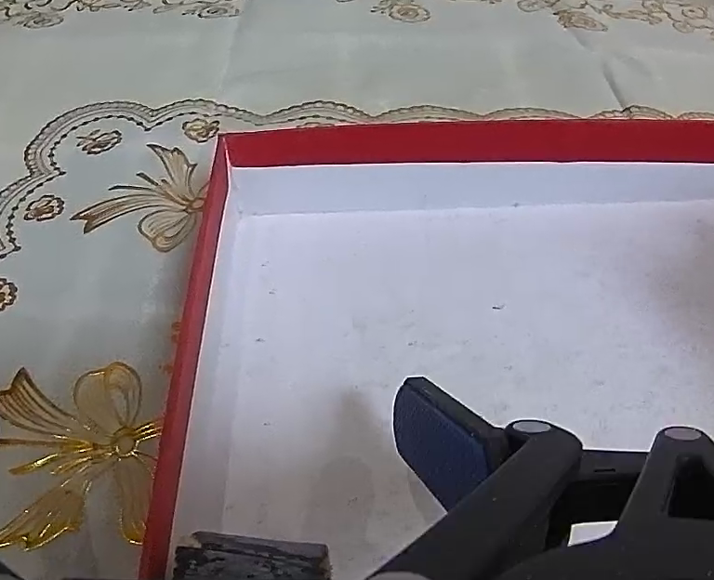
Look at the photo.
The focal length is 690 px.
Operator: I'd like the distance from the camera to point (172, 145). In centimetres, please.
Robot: 29.7 centimetres
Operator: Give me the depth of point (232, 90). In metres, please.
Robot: 0.334 metres
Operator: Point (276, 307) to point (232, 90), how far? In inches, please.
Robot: 6.2 inches
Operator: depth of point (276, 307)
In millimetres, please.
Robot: 223 millimetres
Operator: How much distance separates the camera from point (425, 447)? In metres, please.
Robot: 0.129 metres
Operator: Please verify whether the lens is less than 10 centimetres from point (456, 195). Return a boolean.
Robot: False
